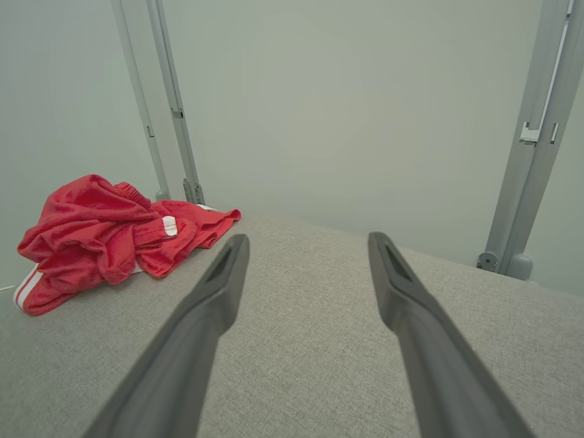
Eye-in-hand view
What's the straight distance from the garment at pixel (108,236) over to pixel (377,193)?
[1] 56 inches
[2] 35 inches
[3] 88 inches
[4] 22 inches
4
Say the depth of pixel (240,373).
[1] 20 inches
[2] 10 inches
2
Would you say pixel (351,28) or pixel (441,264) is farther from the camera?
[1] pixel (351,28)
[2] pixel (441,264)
1
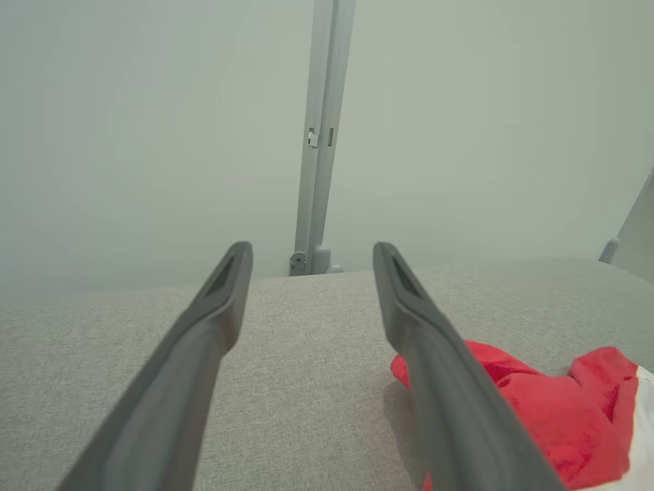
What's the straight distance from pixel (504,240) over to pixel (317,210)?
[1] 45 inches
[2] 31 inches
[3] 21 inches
3
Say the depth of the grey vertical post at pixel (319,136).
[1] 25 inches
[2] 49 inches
1
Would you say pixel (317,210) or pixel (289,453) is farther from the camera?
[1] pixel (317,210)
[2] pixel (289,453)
1
